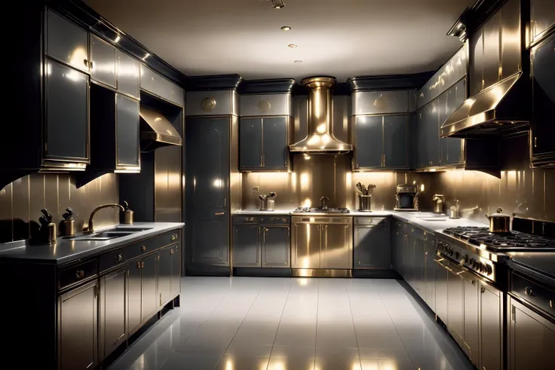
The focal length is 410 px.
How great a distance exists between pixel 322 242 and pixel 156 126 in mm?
2783

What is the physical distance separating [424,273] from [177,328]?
8.18 feet

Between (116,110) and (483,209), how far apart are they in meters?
3.81

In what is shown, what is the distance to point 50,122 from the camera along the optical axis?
289 cm

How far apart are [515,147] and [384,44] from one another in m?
1.76

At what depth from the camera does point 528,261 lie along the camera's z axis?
2180mm

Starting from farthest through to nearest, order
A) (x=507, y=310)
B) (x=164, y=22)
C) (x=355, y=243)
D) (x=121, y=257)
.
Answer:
1. (x=355, y=243)
2. (x=164, y=22)
3. (x=121, y=257)
4. (x=507, y=310)

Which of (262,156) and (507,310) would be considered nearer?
(507,310)

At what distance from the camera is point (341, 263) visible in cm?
581

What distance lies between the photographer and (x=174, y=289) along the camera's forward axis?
14.1 ft

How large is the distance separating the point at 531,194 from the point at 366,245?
2.68 m

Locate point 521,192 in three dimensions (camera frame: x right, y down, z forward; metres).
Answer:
(2.09, 0.06, 3.50)

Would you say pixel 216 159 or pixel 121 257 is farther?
pixel 216 159

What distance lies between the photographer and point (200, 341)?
11.4 feet

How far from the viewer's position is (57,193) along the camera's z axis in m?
3.51

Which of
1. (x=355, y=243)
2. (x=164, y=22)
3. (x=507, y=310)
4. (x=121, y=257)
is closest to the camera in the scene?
(x=507, y=310)

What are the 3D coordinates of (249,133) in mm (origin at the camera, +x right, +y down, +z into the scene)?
(-428, -776, 6191)

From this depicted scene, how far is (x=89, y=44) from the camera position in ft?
11.2

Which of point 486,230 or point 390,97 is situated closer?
point 486,230

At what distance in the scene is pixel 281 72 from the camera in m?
5.68

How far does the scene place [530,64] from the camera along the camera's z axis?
2744 millimetres

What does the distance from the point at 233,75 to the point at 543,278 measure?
15.6 ft

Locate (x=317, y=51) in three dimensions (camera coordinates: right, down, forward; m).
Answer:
(0.47, -1.54, 4.72)
